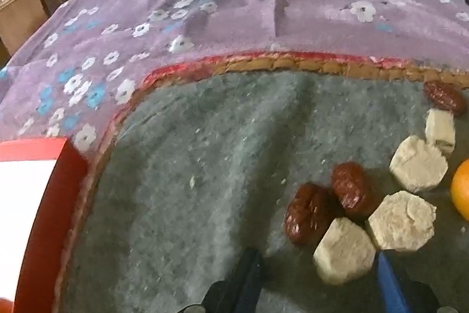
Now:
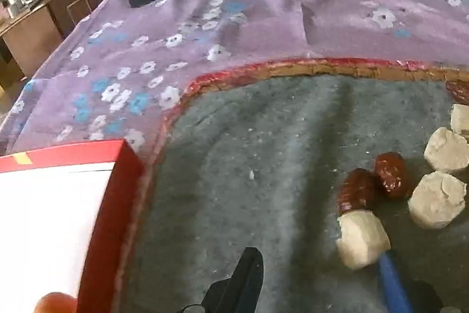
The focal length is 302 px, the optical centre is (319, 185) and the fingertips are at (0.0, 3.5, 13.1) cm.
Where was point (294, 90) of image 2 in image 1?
[250, 87]
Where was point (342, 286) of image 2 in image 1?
out of view
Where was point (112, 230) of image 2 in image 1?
[52, 234]
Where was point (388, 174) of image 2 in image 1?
[347, 187]
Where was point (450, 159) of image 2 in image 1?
[420, 174]
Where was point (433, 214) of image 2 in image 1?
[395, 242]
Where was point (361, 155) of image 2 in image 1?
[316, 164]
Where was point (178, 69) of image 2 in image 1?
[139, 60]
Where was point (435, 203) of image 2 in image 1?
[398, 229]
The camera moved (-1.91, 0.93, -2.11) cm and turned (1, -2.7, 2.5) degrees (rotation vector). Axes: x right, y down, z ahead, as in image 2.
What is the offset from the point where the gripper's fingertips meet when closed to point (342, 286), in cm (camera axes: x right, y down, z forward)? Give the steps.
Match in image 1: out of view, so can't triangulate
Depth ≈ 13.6 cm
Right of the camera ≈ 1.1 cm
Down from the camera ≈ 4.7 cm
From the fingertips = (right, down, depth) − fingertips = (1.1, 4.7, 13.6) − (0.0, 3.5, 13.1) = (1.1, 1.2, 0.5) cm
Between the fingers? maybe
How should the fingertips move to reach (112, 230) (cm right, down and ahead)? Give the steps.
Match in image 1: (52, 234)
Lens distortion: too large to triangulate
Depth ≈ 13.6 cm
Right of the camera ≈ -11.3 cm
Down from the camera ≈ 2.5 cm
From the fingertips = (right, down, depth) − fingertips = (-11.3, 2.5, 13.6) − (0.0, 3.5, 13.1) = (-11.3, -1.0, 0.5) cm
Between the fingers? no
